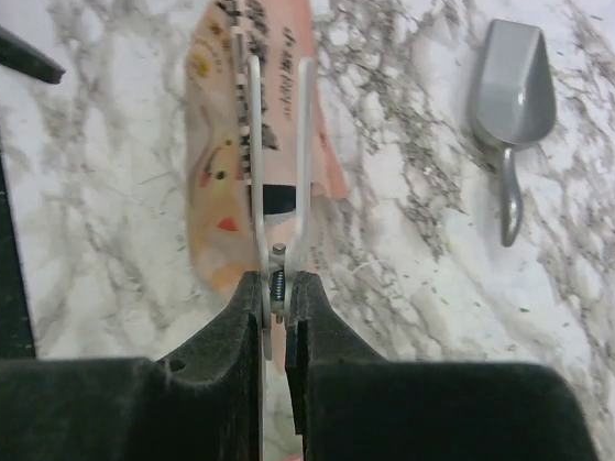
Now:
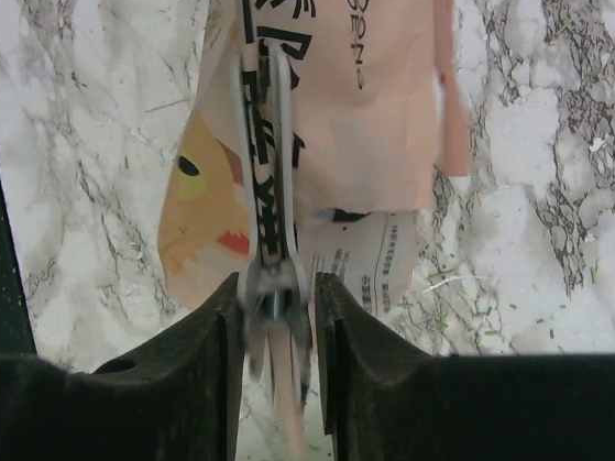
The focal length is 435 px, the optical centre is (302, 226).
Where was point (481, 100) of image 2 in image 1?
[357, 153]
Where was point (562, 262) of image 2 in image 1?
[428, 242]
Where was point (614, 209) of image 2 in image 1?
[447, 206]
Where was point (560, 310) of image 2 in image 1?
[435, 273]
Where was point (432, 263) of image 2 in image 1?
[349, 256]
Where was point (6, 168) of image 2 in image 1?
[24, 237]
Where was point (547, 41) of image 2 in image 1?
[386, 119]
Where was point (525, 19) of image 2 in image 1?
[372, 108]
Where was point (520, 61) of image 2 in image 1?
[375, 130]
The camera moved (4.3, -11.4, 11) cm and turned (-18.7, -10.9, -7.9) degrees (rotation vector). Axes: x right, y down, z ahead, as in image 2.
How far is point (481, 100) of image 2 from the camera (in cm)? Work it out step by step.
Same point in image 1: (357, 153)
Lens distortion: small
With the camera's turn undone = (357, 153) rotated by (18.7, 10.9, 7.9) degrees = (479, 1)
Parallax in y = 1 - 100 = -99 px
Pixels from centre = 1 - 226 = -225 px
Depth = (focal length * move down - pixels from centre * move ahead) / parallax = (435 * (-11.4) - (-225) * 11) / (-99) = (-4959 - (-2475)) / (-99) = -2484 / (-99) = 25.1 cm
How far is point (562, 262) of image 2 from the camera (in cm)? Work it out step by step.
Same point in image 1: (428, 242)
Lens distortion: small
With the camera's turn undone = (428, 242) rotated by (18.7, 10.9, 7.9) degrees = (538, 118)
Parallax in y = 118 - 262 = -144 px
Pixels from centre = 118 - 226 = -108 px
Depth = (focal length * move down - pixels from centre * move ahead) / parallax = (435 * (-11.4) - (-108) * 11) / (-144) = (-4959 - (-1188)) / (-144) = -3771 / (-144) = 26.2 cm
